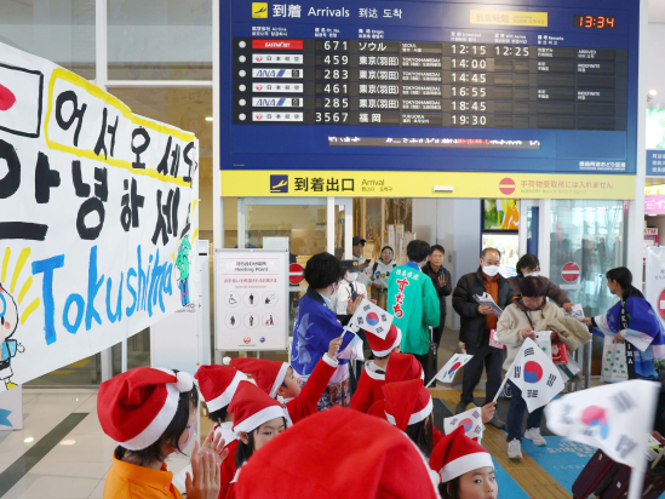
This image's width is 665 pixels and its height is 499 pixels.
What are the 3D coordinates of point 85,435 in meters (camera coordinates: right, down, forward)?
(-2.10, 1.58, 4.34)

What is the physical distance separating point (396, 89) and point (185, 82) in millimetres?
2159

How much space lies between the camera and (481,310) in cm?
454

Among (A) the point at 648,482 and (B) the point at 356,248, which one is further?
(B) the point at 356,248

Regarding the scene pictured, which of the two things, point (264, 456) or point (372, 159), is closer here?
point (264, 456)

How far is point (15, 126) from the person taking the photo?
1495 millimetres

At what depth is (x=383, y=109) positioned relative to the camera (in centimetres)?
504

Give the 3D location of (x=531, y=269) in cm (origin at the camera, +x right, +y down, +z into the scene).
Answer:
(179, 18, 477)

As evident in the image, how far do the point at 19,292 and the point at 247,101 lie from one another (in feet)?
12.4

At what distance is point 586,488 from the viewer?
2.80 meters

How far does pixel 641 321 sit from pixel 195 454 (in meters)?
3.60

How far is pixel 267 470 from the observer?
69 centimetres

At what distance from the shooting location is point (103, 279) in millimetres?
1988

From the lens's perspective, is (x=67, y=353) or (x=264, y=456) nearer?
(x=264, y=456)

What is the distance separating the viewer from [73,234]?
180 centimetres

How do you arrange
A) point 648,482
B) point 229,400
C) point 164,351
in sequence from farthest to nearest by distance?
point 164,351, point 648,482, point 229,400

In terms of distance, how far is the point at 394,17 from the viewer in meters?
5.04

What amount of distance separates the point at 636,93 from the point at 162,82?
484 centimetres

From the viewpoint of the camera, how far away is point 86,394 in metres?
5.42

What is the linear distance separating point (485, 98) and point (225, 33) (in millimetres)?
2588

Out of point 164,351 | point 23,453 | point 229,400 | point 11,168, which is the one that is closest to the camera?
point 11,168

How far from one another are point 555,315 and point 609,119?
242cm

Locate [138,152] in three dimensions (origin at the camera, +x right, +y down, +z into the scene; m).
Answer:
(-0.88, -0.44, 2.33)
